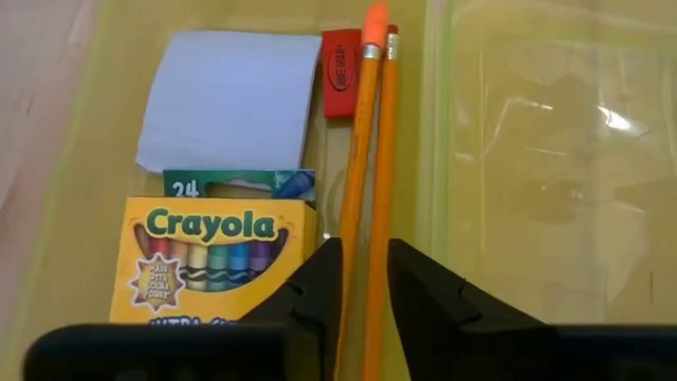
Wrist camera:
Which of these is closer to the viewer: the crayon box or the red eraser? the crayon box
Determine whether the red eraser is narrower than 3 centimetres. yep
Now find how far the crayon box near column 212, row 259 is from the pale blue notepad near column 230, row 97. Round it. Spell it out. eight centimetres
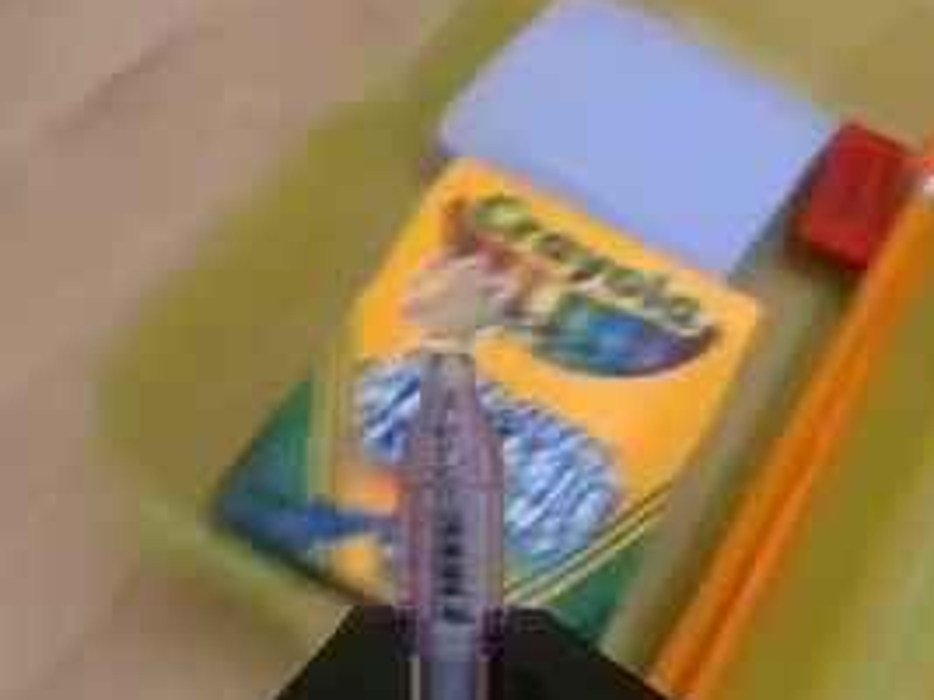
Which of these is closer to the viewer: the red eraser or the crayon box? the crayon box
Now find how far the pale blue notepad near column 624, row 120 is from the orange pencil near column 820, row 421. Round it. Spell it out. nine centimetres
